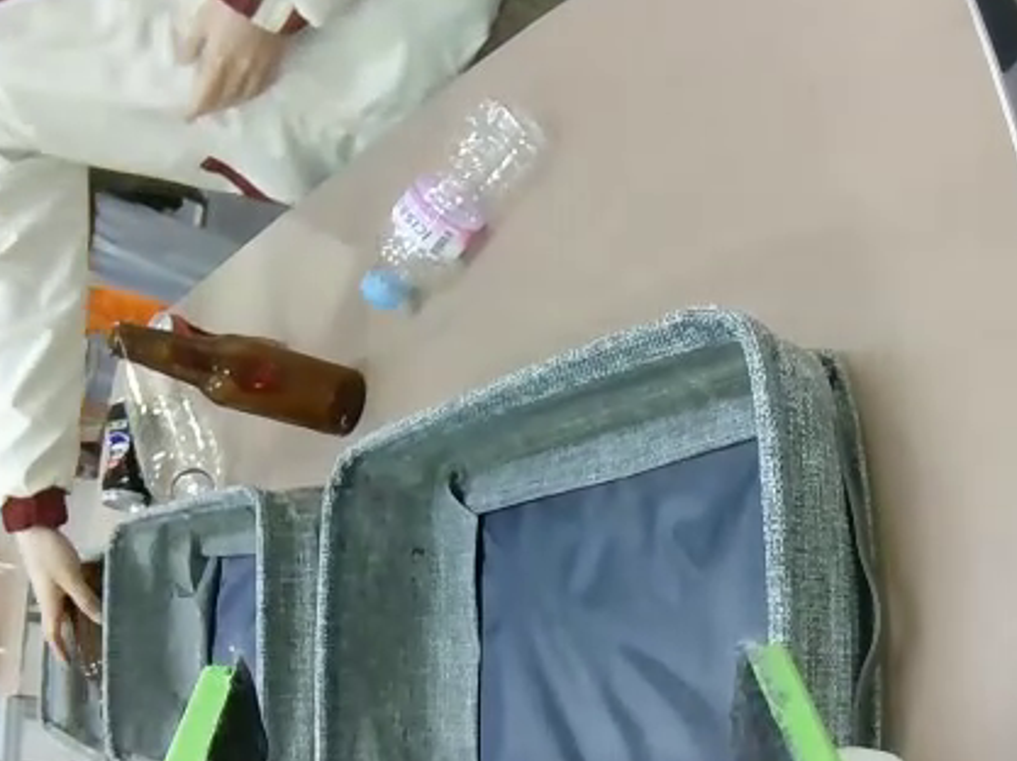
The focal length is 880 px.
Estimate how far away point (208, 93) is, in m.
0.656
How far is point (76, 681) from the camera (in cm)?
99.2
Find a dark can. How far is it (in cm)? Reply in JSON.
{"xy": [120, 457], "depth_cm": 100.8}
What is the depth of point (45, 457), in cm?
78.6
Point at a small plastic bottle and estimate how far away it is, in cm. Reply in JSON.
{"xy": [440, 218], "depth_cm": 56.2}
